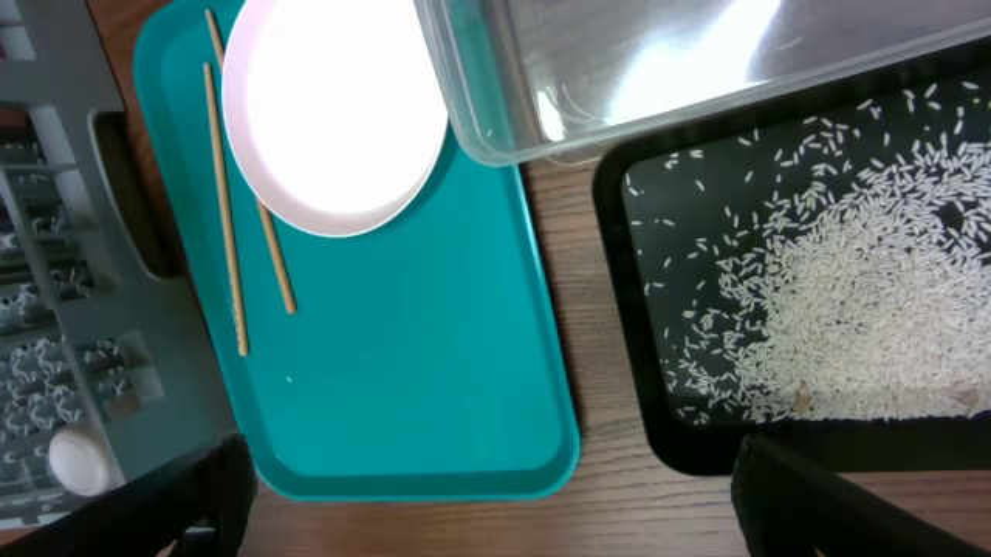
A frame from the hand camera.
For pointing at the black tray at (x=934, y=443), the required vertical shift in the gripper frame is down.
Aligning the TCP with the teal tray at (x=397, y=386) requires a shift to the left.
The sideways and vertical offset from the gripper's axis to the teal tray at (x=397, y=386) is 7.4 centimetres left and 16.5 centimetres down.
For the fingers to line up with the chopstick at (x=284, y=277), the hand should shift 16.8 centimetres left.
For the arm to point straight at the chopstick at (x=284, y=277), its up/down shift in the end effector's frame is 9.7 centimetres down.
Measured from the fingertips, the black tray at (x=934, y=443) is 28.2 centimetres away.
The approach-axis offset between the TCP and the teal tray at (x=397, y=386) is 24.3 centimetres.
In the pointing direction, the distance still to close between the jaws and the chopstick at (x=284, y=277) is 29.3 centimetres.
